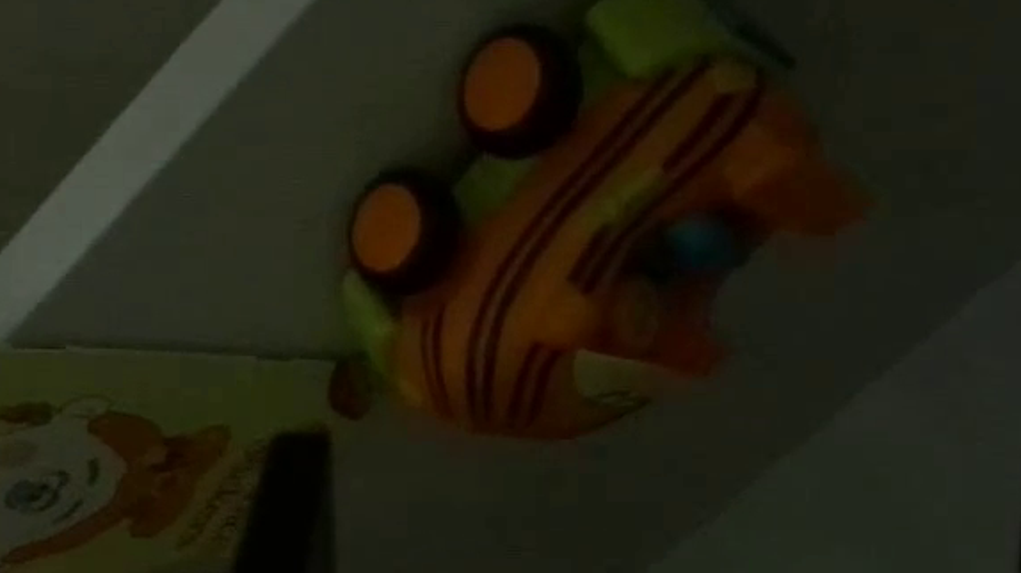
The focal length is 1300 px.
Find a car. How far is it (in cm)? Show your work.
Pixel: (543, 264)
Endpoints: (403, 403), (761, 36)
Apparent size = √((761 - 403)² + (403 - 36)²) = 513 px
Physical size ≈ 11.7 cm
Depth = focal length × physical size / apparent size = 1300 × 11.7 / 513 = 29.6 cm
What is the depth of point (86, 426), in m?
0.309
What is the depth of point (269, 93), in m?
0.263
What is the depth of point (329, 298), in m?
0.324
